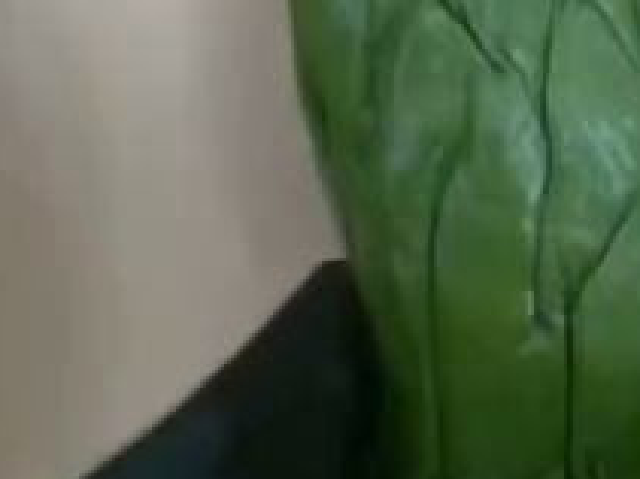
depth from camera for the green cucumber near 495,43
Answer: 0.080 metres
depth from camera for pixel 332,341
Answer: 0.085 metres
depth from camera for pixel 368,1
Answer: 0.081 metres
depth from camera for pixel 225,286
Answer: 0.135 metres
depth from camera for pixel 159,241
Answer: 0.134 metres
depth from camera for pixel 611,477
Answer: 0.084 metres
